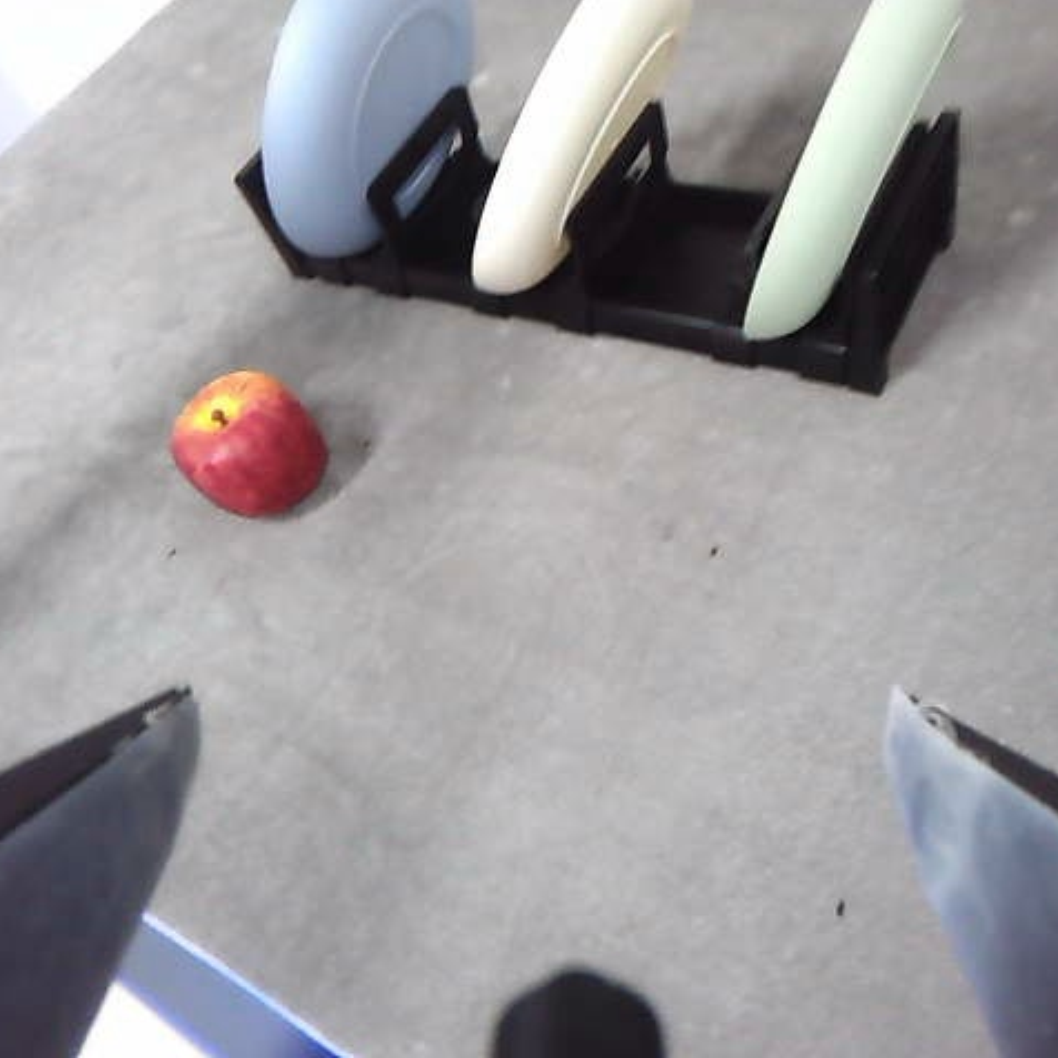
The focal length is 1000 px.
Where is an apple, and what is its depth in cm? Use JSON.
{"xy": [245, 441], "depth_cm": 50.4}
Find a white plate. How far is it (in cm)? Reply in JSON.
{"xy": [610, 63], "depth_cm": 43.1}
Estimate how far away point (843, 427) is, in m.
0.485
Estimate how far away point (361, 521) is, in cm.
53.0
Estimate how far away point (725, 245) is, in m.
0.565
